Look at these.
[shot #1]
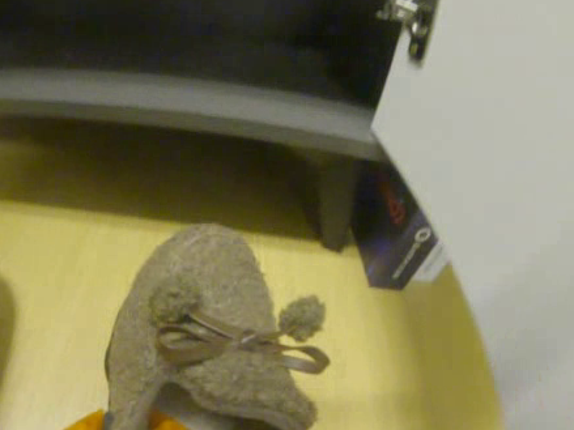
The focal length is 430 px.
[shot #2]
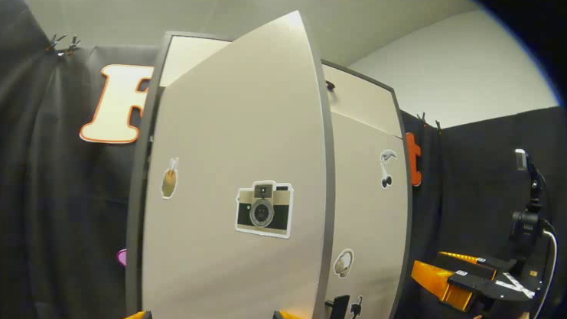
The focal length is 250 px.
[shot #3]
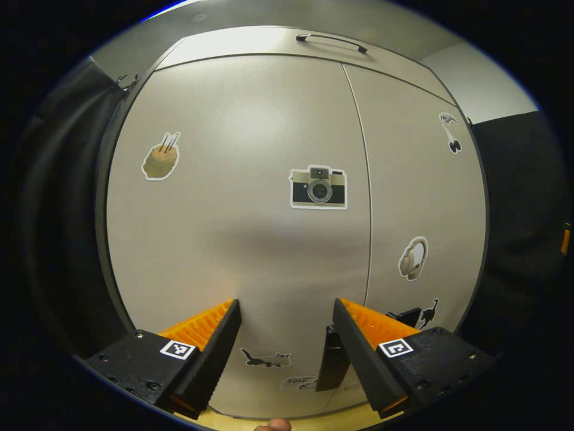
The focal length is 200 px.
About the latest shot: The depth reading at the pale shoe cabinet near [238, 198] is 15 centimeters.
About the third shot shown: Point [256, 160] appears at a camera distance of 16 centimeters.
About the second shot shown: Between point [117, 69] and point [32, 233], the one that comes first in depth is point [32, 233].
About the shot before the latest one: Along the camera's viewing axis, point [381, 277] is 41 centimeters out.
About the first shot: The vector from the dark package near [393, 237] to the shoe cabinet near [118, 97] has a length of 24 centimeters.
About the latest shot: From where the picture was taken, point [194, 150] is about 15 centimeters away.
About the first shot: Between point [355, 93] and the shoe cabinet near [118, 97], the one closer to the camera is the shoe cabinet near [118, 97].
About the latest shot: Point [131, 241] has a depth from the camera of 14 centimeters.
